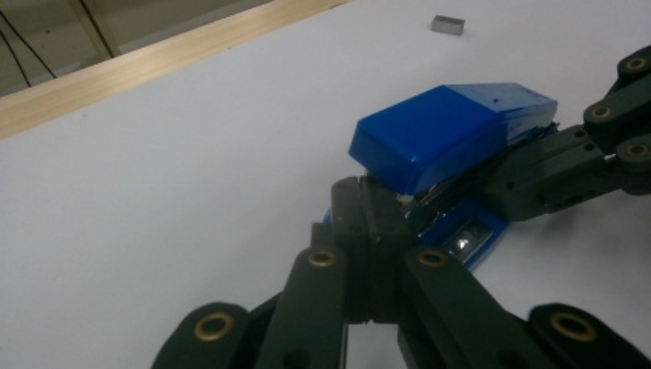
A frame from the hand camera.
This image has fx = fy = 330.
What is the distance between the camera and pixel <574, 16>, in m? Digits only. 0.281
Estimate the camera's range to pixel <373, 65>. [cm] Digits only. 23.7
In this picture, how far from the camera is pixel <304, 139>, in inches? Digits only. 7.4
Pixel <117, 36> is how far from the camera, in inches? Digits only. 45.0
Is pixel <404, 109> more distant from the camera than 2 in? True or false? true
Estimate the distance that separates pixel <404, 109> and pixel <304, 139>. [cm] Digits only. 9.8
